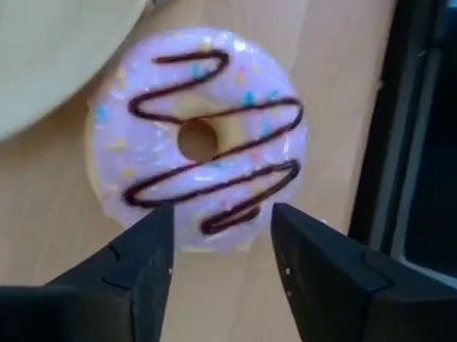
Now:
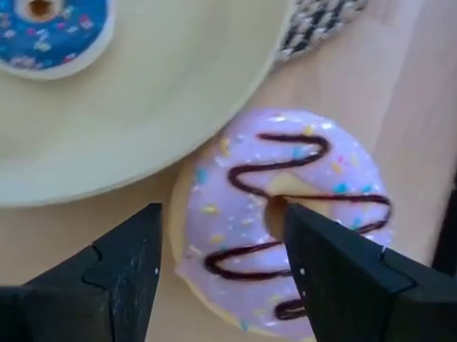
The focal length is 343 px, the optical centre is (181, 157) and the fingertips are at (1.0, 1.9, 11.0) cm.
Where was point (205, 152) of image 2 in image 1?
[101, 88]
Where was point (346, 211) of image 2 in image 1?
[256, 119]
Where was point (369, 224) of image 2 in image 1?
[281, 127]
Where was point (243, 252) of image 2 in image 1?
[159, 179]
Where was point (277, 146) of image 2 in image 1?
[175, 67]
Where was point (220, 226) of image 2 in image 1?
[130, 159]
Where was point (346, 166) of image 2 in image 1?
[249, 74]
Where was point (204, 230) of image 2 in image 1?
[115, 166]
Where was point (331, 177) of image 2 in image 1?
[236, 89]
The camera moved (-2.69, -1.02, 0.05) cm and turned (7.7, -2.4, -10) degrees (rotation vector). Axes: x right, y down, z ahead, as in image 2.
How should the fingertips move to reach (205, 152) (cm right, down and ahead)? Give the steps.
In image 1: (101, 88)
Lens distortion: small
Corrected for the turn = (101, 88) rotated by (-7.7, 2.4, 10) degrees = (126, 124)
Disparity in x = 126 - 205 = -79 px
Pixels from centre = 126 - 181 = -55 px
Depth = (focal length * move right - pixels from centre * move ahead) / disparity = (343 * (-2.69) - (-55) * 0.05) / (-79) = (-922.67 - (-2.75)) / (-79) = -919.92 / (-79) = 11.6 cm
Right of the camera = (x - centre x) * depth / focal length = (205 - 181) * 11.6 / 343 = 0.8 cm
Down from the camera = (y - centre y) * depth / focal length = (152 - 157) * 11.6 / 343 = -0.2 cm
Offset = (right, down, depth) - fingertips = (0.8, -0.2, 11.6) - (1.0, 1.9, 11.0) = (-0.2, -2.1, 0.6) cm
Between the fingers? maybe
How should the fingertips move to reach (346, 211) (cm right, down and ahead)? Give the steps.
In image 1: (256, 119)
Lens distortion: small
Corrected for the turn = (256, 119) rotated by (-7.7, 2.4, 10) degrees = (272, 180)
Disparity in x = 272 - 346 = -74 px
Pixels from centre = 272 - 181 = 91 px
Depth = (focal length * move right - pixels from centre * move ahead) / disparity = (343 * (-2.69) - 91 * 0.05) / (-74) = (-922.67 - 4.55) / (-74) = -927.22 / (-74) = 12.5 cm
Right of the camera = (x - centre x) * depth / focal length = (346 - 181) * 12.5 / 343 = 6.0 cm
Down from the camera = (y - centre y) * depth / focal length = (211 - 157) * 12.5 / 343 = 2.0 cm
Offset = (right, down, depth) - fingertips = (6.0, 2.0, 12.5) - (1.0, 1.9, 11.0) = (5.0, 0.1, 1.5) cm
Between the fingers? no
